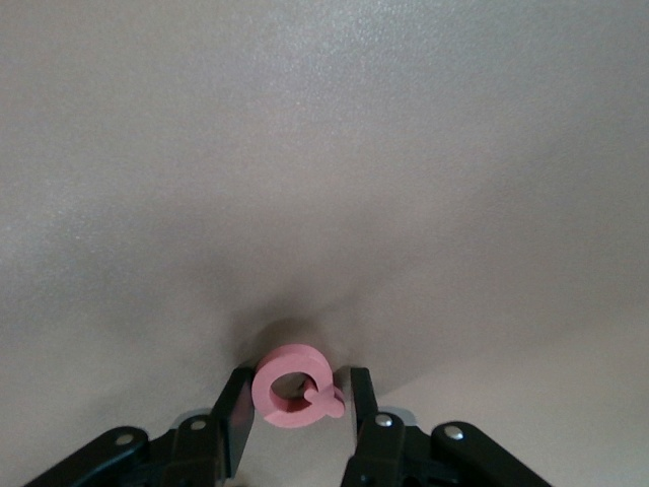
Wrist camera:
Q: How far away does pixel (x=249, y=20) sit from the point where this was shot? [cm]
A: 12.7 centimetres
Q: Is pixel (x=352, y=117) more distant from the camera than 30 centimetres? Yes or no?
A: no
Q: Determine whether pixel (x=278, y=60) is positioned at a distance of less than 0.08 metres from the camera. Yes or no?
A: no
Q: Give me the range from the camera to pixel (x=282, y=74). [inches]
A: 5.2 inches
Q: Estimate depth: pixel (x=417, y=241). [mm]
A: 150 millimetres
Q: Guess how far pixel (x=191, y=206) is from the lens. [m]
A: 0.139 metres
